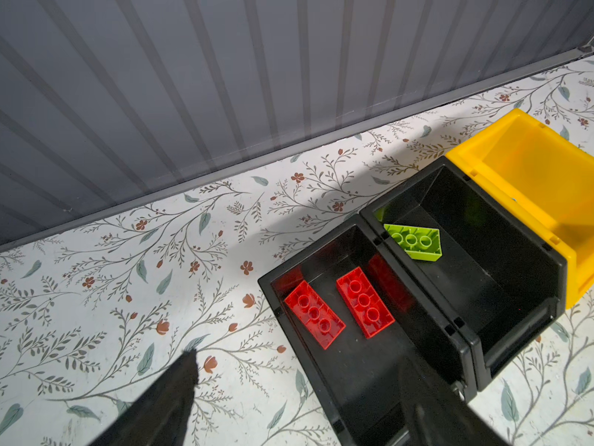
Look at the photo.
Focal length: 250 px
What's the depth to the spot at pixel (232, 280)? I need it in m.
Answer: 0.316
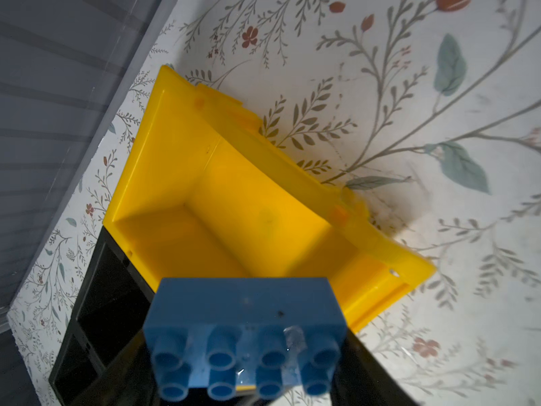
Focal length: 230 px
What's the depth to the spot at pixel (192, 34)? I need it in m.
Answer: 0.199
